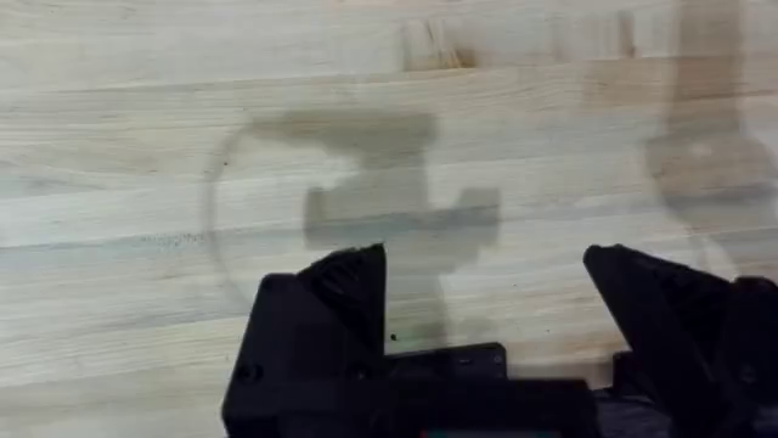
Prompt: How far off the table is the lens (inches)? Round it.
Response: 17 in

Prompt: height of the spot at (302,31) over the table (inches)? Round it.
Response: 0 in

